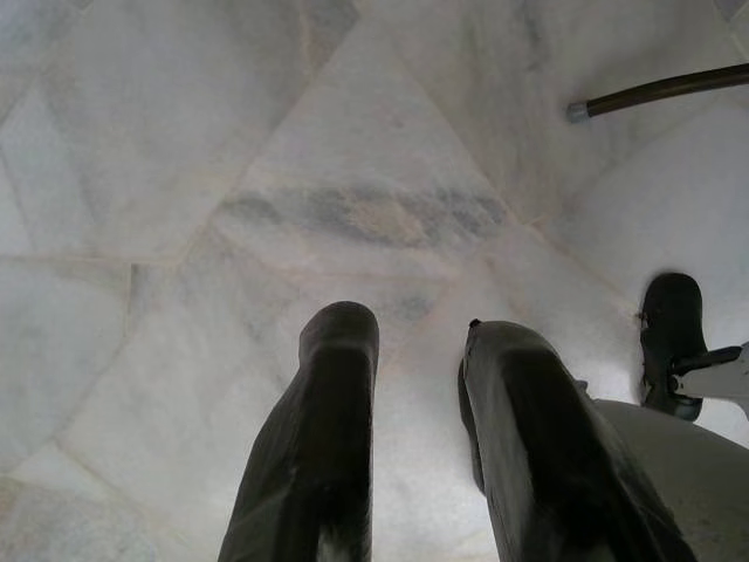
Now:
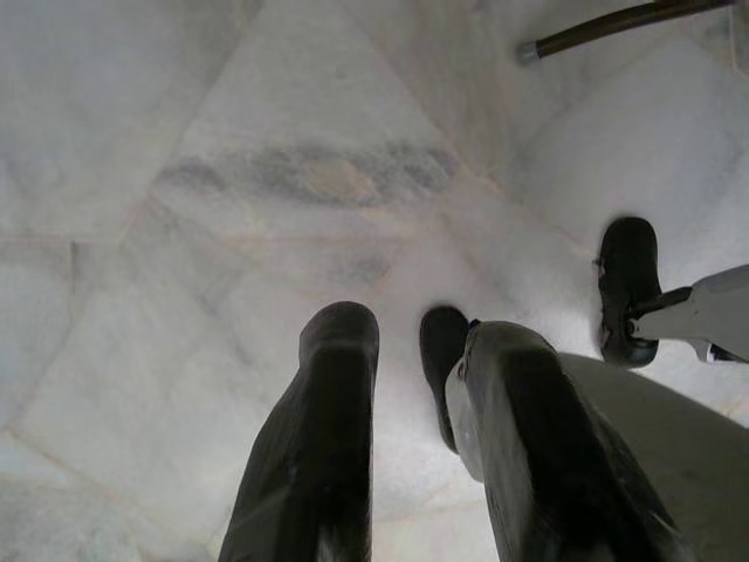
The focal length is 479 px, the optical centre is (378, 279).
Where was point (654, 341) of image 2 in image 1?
[699, 399]
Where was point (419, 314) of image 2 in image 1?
[459, 355]
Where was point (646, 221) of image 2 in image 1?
[691, 278]
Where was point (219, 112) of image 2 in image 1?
[281, 152]
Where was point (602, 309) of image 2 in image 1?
[643, 363]
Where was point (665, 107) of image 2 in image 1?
[712, 168]
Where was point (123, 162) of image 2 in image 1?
[188, 192]
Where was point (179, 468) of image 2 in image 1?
[211, 492]
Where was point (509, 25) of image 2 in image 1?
[561, 85]
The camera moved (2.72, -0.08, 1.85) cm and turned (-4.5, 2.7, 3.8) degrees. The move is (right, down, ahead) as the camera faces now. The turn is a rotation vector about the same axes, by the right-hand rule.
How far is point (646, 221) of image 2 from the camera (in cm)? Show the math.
Match in image 1: (691, 278)
Lens distortion: small
Corrected for the turn = (691, 278) rotated by (4.5, -2.7, -3.8) degrees = (659, 221)
Parallax in x = 659 − 646 = 13 px
Pixels from centre = 659 − 378 = 281 px
Depth = (focal length × move right − pixels from centre × move ahead) / parallax = (479 × 2.72 − 281 × 1.85) / 13 = (1302.88 − 519.85) / 13 = 783.03 / 13 = 60.2 cm
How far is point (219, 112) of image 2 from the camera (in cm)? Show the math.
Match in image 1: (281, 152)
Lens distortion: small
Corrected for the turn = (281, 152) rotated by (4.5, -2.7, -3.8) degrees = (245, 117)
Parallax in x = 245 − 219 = 26 px
Pixels from centre = 245 − 378 = -133 px
Depth = (focal length × move right − pixels from centre × move ahead) / parallax = (479 × 2.72 − (-133) × 1.85) / 26 = (1302.88 − (-246.05)) / 26 = 1548.93 / 26 = 59.6 cm
